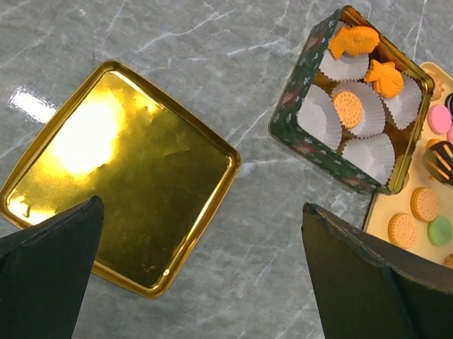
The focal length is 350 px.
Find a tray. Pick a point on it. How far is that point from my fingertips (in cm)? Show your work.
Where the fingertips would meet: at (200, 208), depth ≈ 14.9 cm
Tray: at (120, 143), depth ≈ 34.4 cm
Forward = object depth - fingertip depth = 34.4 - 14.9 = 19.5 cm
Right of the fingertips ≈ -8.7 cm
Down from the fingertips ≈ -4.1 cm
Distance = √(forward² + right² + down²) = √(19.5² + (-8.7)² + (-4.1)²) = 21.7 cm
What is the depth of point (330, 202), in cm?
43.8
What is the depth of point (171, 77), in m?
0.370
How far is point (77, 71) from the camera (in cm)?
33.4
